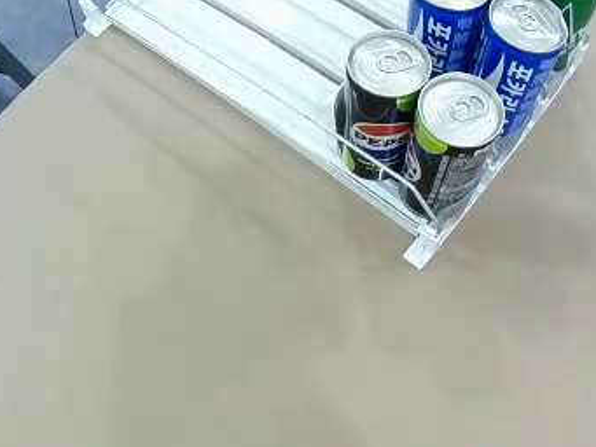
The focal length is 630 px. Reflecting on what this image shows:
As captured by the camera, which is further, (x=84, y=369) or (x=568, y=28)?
(x=84, y=369)

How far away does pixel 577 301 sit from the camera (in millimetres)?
439

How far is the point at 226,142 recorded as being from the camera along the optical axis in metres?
0.502

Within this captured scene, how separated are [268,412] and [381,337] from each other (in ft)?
0.315

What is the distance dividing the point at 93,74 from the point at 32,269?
186 mm

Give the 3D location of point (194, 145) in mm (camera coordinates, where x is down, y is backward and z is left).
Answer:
(-64, -503, 83)

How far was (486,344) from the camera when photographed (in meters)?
0.431

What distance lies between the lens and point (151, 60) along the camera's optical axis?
538mm

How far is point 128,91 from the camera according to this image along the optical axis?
20.75 inches

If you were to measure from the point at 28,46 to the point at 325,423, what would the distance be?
5.509 ft

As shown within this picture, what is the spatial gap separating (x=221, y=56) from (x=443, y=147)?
0.809ft

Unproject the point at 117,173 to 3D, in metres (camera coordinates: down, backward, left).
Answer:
(-0.042, -0.497, 0.146)

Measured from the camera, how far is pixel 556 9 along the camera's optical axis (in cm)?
36.4

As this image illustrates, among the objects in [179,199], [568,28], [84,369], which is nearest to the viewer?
[568,28]

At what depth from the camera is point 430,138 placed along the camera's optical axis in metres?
0.360

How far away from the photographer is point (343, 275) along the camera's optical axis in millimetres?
456

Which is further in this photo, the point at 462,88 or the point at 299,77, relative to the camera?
the point at 299,77

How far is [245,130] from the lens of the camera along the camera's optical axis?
1.659 ft

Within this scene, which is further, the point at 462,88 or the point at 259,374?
the point at 259,374

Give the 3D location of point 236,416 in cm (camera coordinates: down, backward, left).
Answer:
(13.3, -42.0, 4.3)

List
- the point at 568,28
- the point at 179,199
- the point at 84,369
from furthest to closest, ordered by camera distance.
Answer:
1. the point at 179,199
2. the point at 84,369
3. the point at 568,28

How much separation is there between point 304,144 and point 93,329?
0.214 meters

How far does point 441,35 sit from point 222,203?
0.674ft
